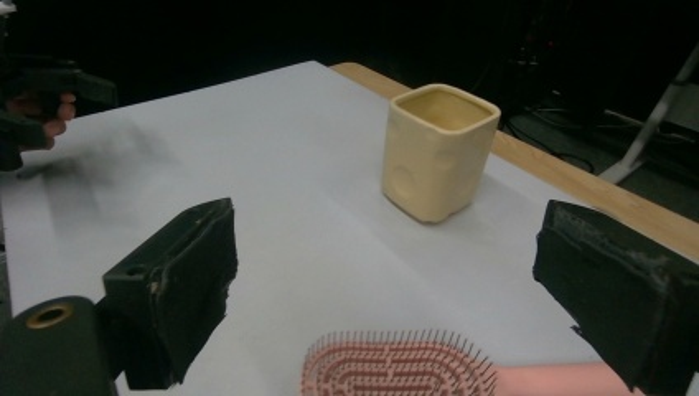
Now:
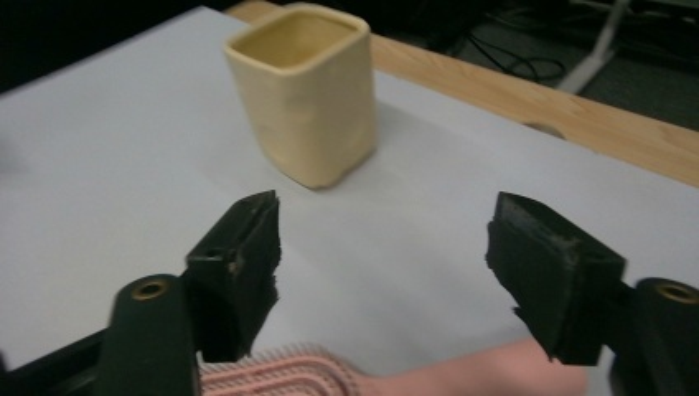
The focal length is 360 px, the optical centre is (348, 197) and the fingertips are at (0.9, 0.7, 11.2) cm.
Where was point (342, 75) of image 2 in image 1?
[478, 142]
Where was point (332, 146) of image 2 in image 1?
[451, 192]
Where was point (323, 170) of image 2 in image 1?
[440, 210]
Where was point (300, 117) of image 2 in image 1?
[443, 167]
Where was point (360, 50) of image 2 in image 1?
[491, 128]
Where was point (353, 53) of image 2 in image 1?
[488, 129]
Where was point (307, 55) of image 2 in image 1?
[442, 121]
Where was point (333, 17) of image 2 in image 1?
[471, 99]
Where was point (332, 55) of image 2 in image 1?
[477, 127]
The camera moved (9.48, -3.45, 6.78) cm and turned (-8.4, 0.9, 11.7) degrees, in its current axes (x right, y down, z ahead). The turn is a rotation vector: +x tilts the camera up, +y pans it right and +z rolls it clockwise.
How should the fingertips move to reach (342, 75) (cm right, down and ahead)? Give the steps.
In image 1: (478, 142)
Lens distortion: small
Corrected for the turn = (478, 142) rotated by (8.4, -0.9, -11.7) degrees = (457, 61)
Parallax in x = 457 - 342 = 115 px
Pixels from centre = 457 - 348 = 109 px
Depth = (focal length * move right - pixels from centre * move ahead) / parallax = (360 * 9.48 - 109 * 6.78) / 115 = (3412.8 - 739.02) / 115 = 2673.78 / 115 = 23.3 cm
Right of the camera = (x - centre x) * depth / focal length = (342 - 348) * 23.3 / 360 = -0.4 cm
Down from the camera = (y - centre y) * depth / focal length = (75 - 197) * 23.3 / 360 = -7.9 cm
From the fingertips = (right, down, depth) - fingertips = (-0.4, -7.9, 23.3) - (0.9, 0.7, 11.2) = (-1.3, -8.6, 12.1) cm
Is that point where the fingertips would close? no
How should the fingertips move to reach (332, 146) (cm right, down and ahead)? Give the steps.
In image 1: (451, 192)
Lens distortion: small
Corrected for the turn = (451, 192) rotated by (8.4, -0.9, -11.7) degrees = (438, 119)
Parallax in x = 438 - 332 = 106 px
Pixels from centre = 438 - 348 = 90 px
Depth = (focal length * move right - pixels from centre * move ahead) / parallax = (360 * 9.48 - 90 * 6.78) / 106 = (3412.8 - 610.2) / 106 = 2802.6 / 106 = 26.4 cm
Right of the camera = (x - centre x) * depth / focal length = (332 - 348) * 26.4 / 360 = -1.2 cm
Down from the camera = (y - centre y) * depth / focal length = (146 - 197) * 26.4 / 360 = -3.7 cm
From the fingertips = (right, down, depth) - fingertips = (-1.2, -3.7, 26.4) - (0.9, 0.7, 11.2) = (-2.1, -4.4, 15.2) cm
Is that point where the fingertips would close? no
